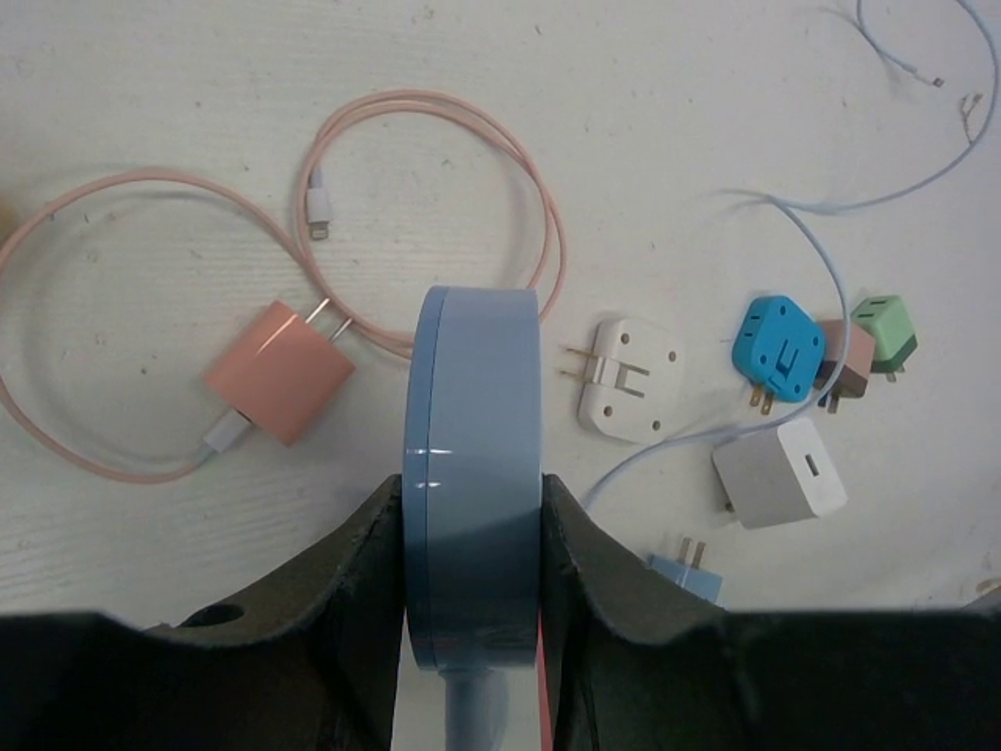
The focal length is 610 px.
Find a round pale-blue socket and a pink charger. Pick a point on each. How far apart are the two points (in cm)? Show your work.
Round pale-blue socket: pixel (473, 391), depth ≈ 12.1 cm
Pink charger: pixel (279, 376), depth ≈ 23.1 cm
Offset in the image plane ≈ 8.1 cm
Depth offset = 23.1 - 12.1 = 11.0 cm
Total distance = √(offset in the image plane² + depth offset²) = √(8.1² + 11.0²) = 13.7 cm
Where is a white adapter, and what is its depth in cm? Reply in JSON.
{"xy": [629, 376], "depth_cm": 32.9}
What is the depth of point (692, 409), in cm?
37.4
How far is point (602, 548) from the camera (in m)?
0.095
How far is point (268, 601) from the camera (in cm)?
7.6
